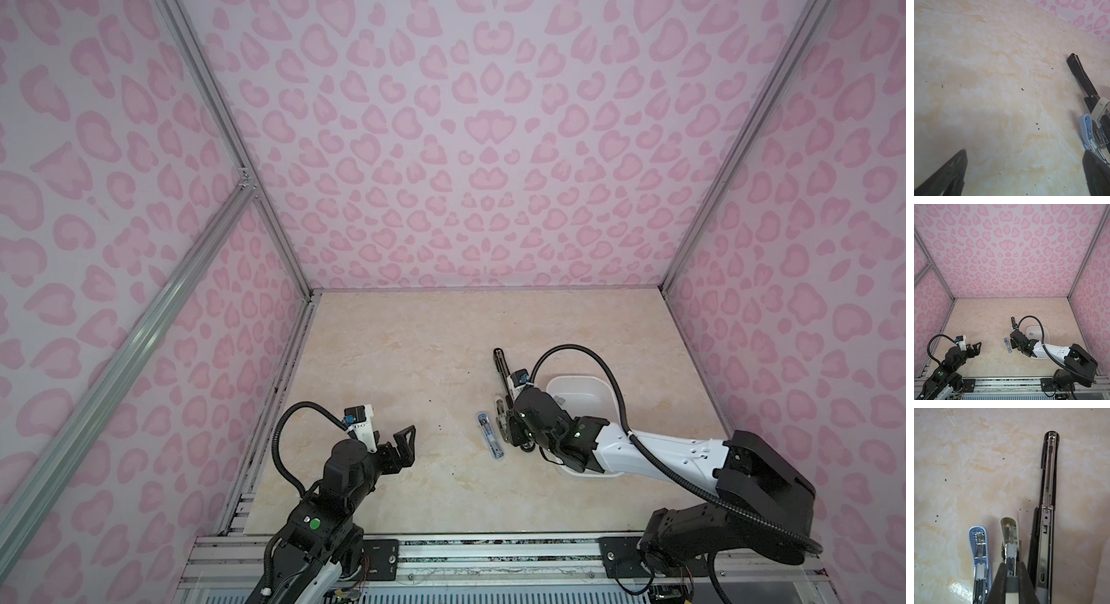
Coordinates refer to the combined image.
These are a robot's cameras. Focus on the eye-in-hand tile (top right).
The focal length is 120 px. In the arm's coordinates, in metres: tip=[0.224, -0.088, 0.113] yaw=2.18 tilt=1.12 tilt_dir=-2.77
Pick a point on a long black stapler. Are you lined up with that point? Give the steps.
Long black stapler: at (1082, 78)
Going straight down, the gripper lands at: (990, 166)
Error right in the image ≈ 0.237 m
Error up in the image ≈ 0.208 m
Image right, in the arm's axes = (cos(yaw), sin(yaw)) = (cos(2.18), sin(2.18)) = (-0.572, 0.820)
Image up, in the arm's axes = (-sin(yaw), cos(yaw)) = (-0.820, -0.572)
Move = error right · image right + error up · image up = 0.237 · (-0.572, 0.820) + 0.208 · (-0.820, -0.572) = (-0.306, 0.075) m
Target = tip + move = (0.224, -0.088) + (-0.306, 0.075) = (-0.082, -0.013) m
Length of the move = √((-0.306)² + 0.075²) = 0.315 m
Lined up (within 0.02 m)? 0.315 ≥ 0.02, so no
